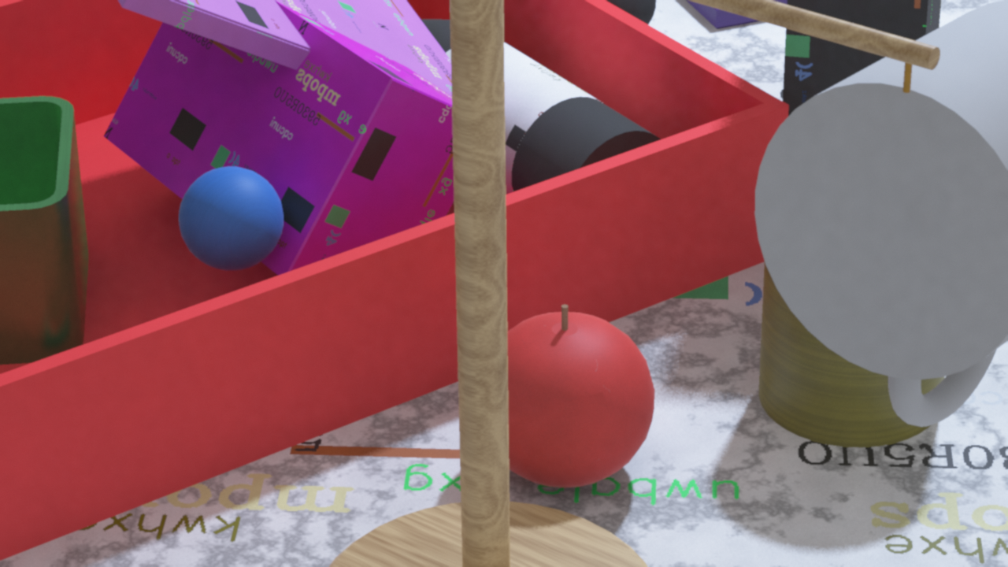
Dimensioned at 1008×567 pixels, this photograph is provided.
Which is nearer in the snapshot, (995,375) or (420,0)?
(995,375)

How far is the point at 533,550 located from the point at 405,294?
5.38 inches

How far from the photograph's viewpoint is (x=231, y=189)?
1.122 meters

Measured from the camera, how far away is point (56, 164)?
1.217 m

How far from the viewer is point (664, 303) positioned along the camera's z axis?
119.9cm

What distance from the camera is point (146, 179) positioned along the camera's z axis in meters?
1.292

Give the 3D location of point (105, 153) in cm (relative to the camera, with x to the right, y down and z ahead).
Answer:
(-18.9, -6.1, 131.5)

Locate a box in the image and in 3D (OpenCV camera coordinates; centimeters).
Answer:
[297,132], at (-8.6, -6.3, 115.9)

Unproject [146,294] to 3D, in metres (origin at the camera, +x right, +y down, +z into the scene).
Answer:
(-0.155, 0.005, 1.204)

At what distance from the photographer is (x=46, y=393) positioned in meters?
1.024

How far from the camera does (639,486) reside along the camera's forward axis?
1082 mm

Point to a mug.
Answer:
[900,216]

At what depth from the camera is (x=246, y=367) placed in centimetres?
107.6

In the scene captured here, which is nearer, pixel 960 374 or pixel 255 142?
pixel 960 374

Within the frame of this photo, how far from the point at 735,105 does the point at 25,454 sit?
14.27 inches

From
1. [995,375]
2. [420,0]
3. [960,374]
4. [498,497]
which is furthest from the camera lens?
[420,0]

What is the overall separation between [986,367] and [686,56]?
0.375 meters

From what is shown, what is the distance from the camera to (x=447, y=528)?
40.79 inches

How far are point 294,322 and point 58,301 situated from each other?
0.122 m
